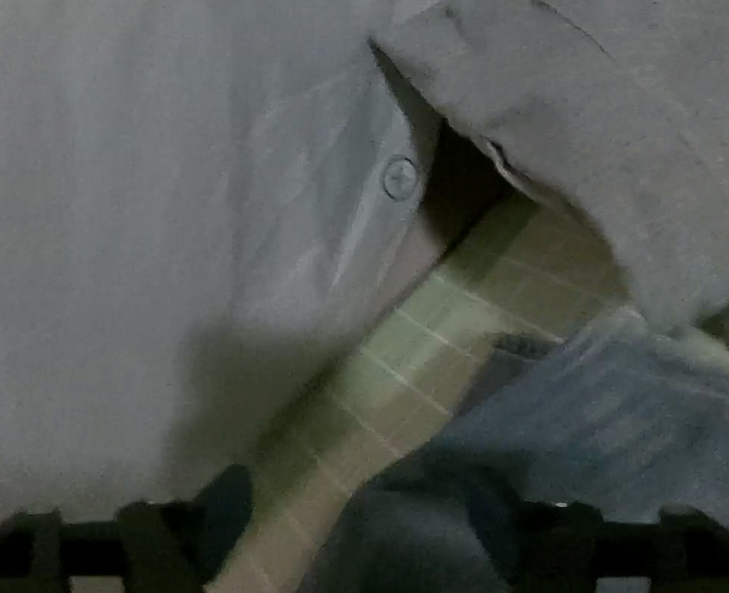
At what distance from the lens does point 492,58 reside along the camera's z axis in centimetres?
24.8

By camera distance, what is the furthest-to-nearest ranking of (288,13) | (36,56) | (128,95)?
(288,13) → (128,95) → (36,56)

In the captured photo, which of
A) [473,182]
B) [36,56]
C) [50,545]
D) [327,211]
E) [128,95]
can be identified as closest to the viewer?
[50,545]

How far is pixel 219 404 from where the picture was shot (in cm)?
29.7

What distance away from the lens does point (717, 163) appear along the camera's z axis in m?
0.185

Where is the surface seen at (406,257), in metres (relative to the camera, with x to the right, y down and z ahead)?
(0.029, -0.028, 0.396)

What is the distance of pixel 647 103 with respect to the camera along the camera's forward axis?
0.198m

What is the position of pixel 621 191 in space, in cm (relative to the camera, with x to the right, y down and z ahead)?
(9.9, -4.2, 19.9)

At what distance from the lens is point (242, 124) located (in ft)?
0.816

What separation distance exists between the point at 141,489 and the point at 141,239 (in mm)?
137

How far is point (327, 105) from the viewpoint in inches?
11.29

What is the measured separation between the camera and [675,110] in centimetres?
19.2

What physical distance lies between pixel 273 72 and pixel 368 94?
0.073 m

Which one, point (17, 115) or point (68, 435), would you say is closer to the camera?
point (17, 115)

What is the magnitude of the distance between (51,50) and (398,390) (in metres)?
0.272

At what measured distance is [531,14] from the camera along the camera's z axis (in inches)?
9.24

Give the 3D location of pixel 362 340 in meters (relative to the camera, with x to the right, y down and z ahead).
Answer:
(-0.002, 0.031, 0.396)

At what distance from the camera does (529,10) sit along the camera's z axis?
9.30 inches

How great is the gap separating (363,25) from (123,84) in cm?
14.4

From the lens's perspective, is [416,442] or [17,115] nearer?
[17,115]

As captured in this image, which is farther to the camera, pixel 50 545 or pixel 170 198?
pixel 170 198

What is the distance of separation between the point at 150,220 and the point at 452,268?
230 millimetres

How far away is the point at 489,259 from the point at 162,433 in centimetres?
24.4
